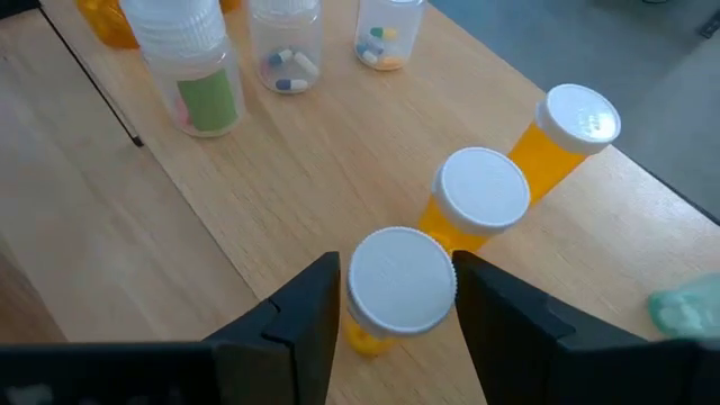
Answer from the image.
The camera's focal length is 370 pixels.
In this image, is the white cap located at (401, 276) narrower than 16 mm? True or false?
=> False
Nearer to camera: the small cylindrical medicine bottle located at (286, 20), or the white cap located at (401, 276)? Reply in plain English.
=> For the small cylindrical medicine bottle located at (286, 20) versus the white cap located at (401, 276), closer to the camera is the white cap.
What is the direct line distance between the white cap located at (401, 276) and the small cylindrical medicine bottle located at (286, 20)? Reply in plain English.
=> Going straight from the white cap located at (401, 276) to the small cylindrical medicine bottle located at (286, 20) covers 128 mm.
